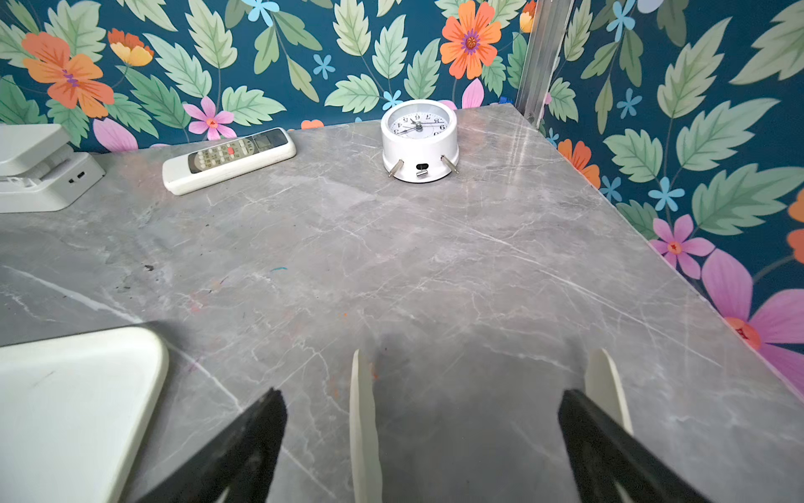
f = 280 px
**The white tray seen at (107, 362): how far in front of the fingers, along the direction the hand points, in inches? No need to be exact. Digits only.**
3

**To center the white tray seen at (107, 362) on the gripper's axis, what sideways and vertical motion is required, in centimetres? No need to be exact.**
20 left, then 6 down

